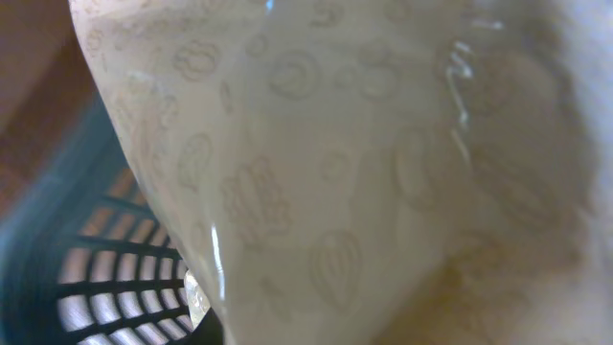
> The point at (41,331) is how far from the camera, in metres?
Somewhere near 0.192 metres.
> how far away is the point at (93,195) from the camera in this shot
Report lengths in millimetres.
That's 217 millimetres.
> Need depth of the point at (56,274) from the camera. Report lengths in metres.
The depth is 0.209 metres.
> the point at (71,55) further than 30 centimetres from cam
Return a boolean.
true
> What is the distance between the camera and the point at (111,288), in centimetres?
The depth is 24.7 centimetres.
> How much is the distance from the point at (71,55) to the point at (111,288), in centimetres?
Approximately 69.7 centimetres.
